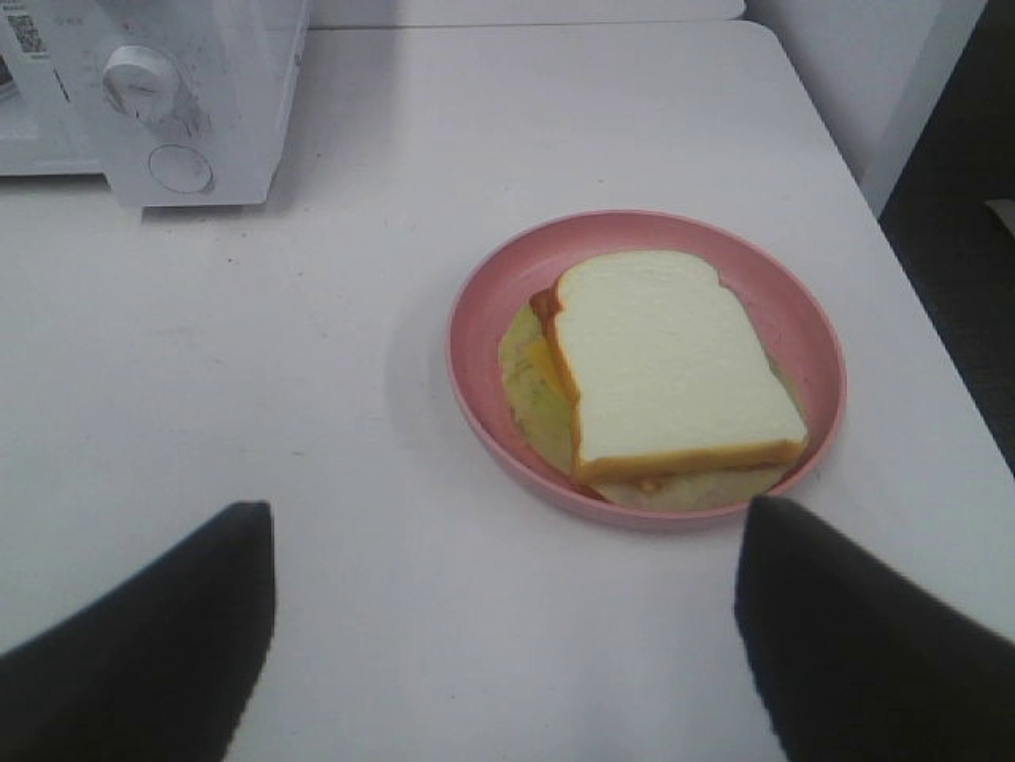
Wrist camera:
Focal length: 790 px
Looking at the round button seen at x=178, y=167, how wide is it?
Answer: 3.6cm
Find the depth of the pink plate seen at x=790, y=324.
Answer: 45.1cm
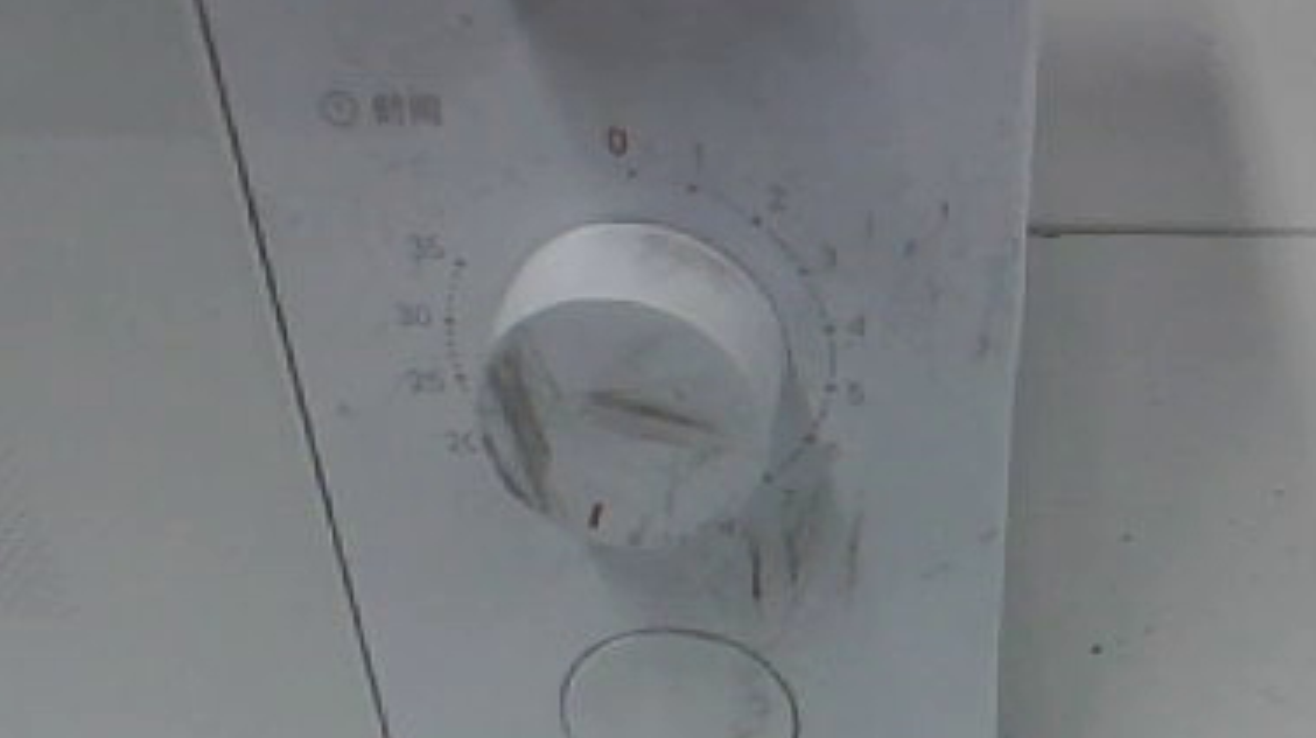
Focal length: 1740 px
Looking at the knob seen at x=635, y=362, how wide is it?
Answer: 3.4cm
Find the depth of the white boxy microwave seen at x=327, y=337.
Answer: 22.5cm
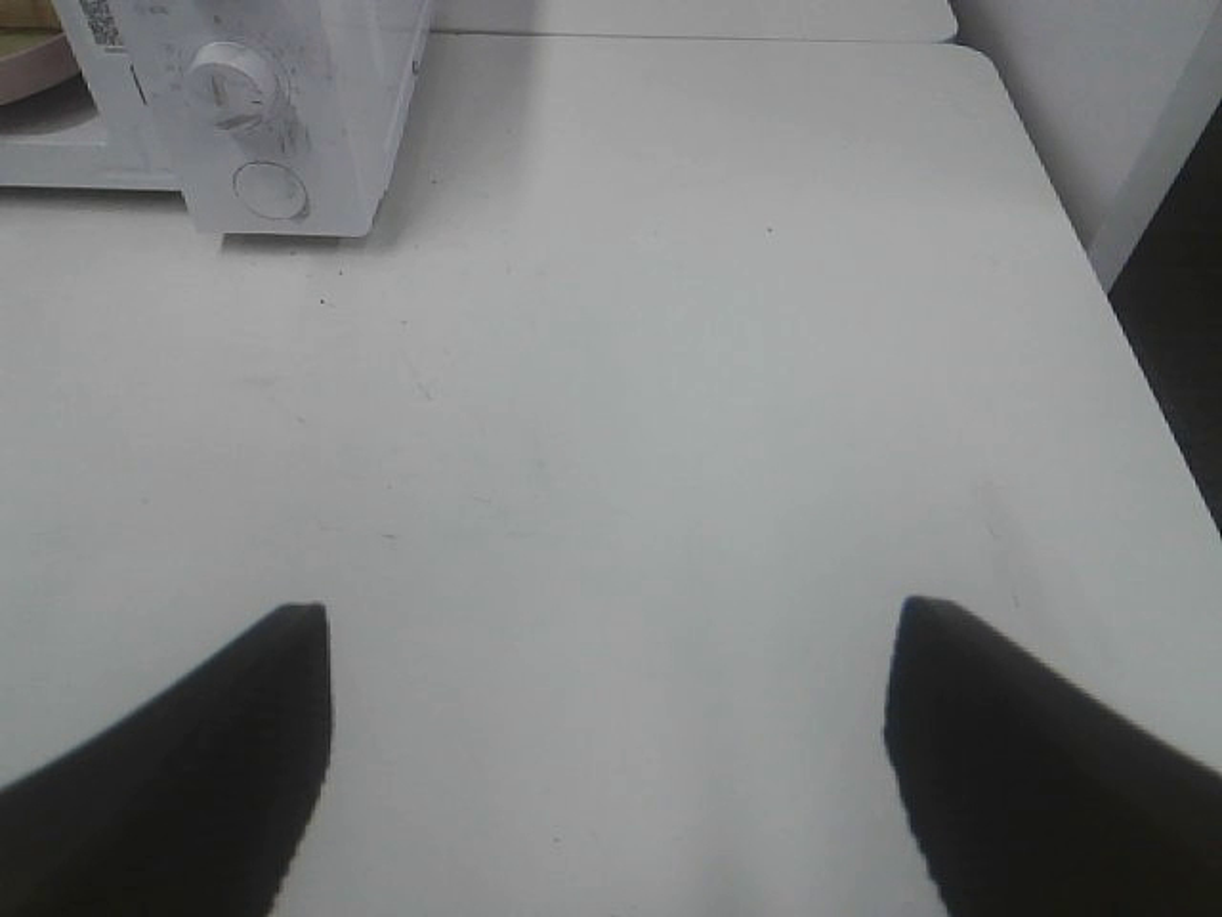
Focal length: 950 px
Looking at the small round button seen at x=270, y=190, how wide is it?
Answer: 3.6cm
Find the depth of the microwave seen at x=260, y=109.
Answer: 44.0cm
